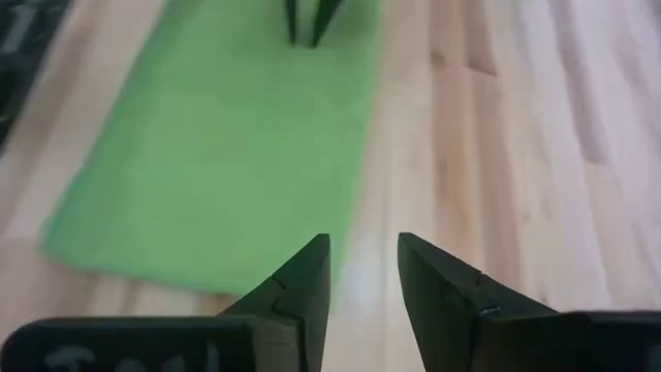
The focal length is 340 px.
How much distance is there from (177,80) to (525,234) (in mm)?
326

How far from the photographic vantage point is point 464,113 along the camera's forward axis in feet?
1.084

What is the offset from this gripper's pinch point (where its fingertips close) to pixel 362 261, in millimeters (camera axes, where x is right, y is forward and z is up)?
(12, 144, -38)

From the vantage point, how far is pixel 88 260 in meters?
0.209

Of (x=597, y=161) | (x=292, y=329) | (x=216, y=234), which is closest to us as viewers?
(x=292, y=329)

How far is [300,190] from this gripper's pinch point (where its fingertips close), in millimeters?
157

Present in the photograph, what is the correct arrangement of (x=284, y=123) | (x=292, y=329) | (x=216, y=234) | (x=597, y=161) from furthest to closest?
(x=597, y=161) > (x=284, y=123) > (x=216, y=234) > (x=292, y=329)

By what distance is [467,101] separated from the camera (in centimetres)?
33.6

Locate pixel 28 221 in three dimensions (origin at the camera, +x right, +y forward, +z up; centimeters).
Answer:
(-19.1, 20.8, -2.2)

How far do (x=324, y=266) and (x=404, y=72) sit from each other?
28.9 cm

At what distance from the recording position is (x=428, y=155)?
30.2 centimetres

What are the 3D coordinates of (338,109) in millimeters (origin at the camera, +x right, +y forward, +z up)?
(5, 296, 69)

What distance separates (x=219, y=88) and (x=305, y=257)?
0.759ft

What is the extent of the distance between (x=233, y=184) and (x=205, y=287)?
0.075 meters

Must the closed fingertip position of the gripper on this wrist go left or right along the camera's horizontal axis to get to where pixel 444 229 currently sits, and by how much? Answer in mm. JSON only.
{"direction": "right", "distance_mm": 84}

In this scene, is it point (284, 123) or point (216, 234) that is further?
point (284, 123)

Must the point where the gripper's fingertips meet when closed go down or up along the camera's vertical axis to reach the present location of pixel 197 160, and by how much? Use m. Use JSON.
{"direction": "up", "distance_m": 0.038}

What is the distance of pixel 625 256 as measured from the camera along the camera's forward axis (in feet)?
1.052

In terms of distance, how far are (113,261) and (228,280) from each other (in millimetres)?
73

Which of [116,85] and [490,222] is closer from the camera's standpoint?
[116,85]

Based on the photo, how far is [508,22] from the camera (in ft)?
1.290

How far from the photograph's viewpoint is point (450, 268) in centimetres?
7.8

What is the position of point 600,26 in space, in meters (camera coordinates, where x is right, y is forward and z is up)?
(0.355, 0.438, 0.213)

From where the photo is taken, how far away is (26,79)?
0.232 meters

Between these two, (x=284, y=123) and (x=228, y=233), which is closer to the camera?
(x=228, y=233)

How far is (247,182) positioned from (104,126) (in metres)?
0.109

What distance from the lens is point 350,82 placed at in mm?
309
